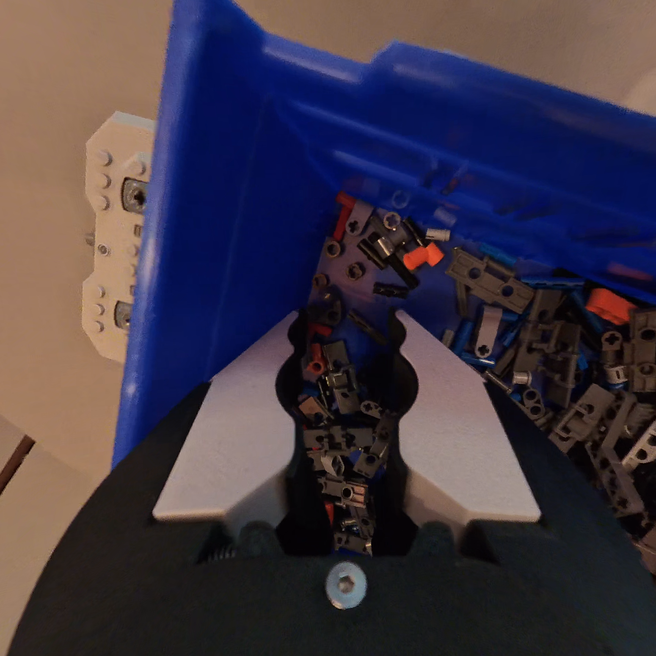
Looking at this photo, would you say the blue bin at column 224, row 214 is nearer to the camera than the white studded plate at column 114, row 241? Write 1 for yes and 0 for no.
1
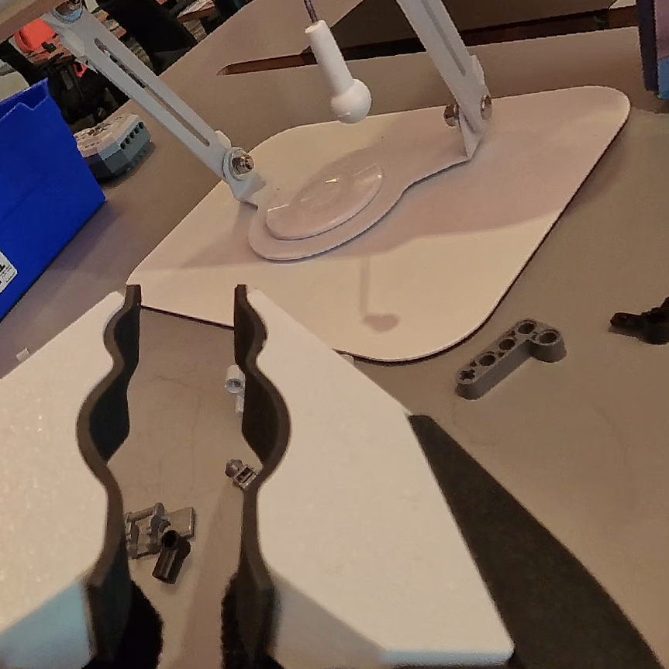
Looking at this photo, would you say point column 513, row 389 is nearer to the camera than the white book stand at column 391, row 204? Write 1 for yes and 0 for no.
1
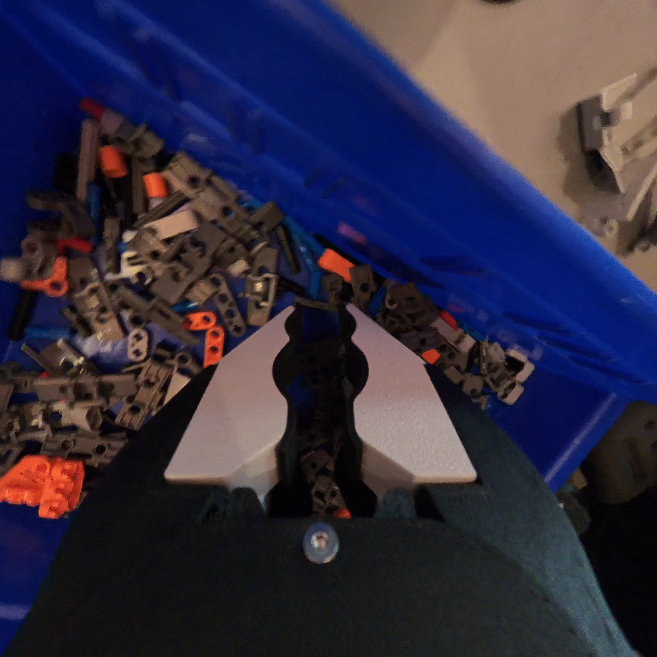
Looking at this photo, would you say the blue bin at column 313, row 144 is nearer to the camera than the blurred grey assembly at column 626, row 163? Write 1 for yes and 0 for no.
1
